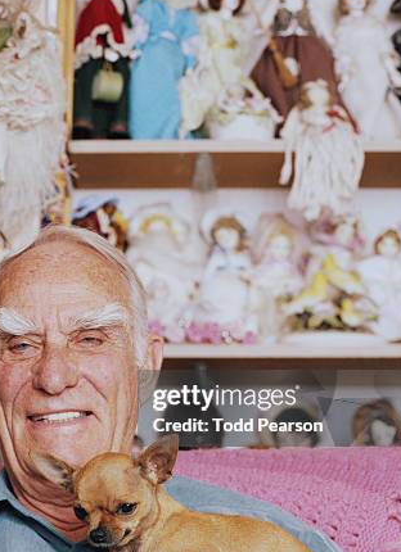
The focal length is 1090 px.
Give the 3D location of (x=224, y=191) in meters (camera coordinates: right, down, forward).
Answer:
(0.05, -0.19, 2.48)

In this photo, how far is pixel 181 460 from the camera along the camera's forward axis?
1177 mm

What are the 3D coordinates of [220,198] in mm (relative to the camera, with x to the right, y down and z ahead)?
(45, -177, 2477)

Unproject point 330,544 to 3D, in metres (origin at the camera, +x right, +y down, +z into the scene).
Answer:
(0.12, 0.24, 0.98)

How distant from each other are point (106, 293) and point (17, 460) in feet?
0.55

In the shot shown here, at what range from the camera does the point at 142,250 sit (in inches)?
91.7

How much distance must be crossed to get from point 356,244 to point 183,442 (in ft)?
4.68

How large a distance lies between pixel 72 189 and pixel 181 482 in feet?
4.90

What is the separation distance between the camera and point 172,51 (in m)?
2.36

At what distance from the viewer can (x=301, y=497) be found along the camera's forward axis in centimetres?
109

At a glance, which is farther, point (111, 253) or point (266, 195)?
point (266, 195)

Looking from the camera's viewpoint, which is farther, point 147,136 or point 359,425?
point 147,136

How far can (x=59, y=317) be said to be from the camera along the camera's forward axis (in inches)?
36.5

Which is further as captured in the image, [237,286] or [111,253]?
[237,286]

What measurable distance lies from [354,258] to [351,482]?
1288mm

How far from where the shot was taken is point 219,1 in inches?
94.5

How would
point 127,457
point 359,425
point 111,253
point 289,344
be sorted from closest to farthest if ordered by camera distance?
point 127,457
point 111,253
point 359,425
point 289,344

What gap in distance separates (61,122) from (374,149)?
2.32 feet

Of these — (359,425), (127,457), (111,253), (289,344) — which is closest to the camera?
(127,457)

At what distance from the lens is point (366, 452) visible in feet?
3.76

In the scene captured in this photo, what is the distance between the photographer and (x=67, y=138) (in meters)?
2.18

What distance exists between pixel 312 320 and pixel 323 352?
0.10 metres

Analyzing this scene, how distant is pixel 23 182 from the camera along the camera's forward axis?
1.82 m
